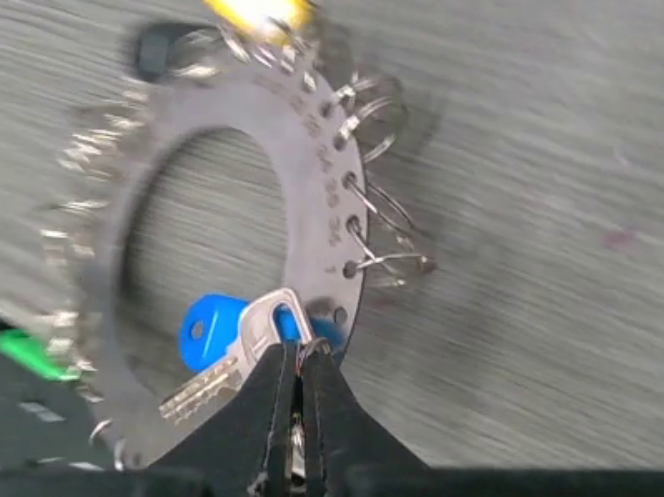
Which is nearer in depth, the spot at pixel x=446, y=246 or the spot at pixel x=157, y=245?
the spot at pixel x=446, y=246
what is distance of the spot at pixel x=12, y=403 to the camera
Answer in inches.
10.7 inches
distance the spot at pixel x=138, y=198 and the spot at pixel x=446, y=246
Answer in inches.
4.4 inches
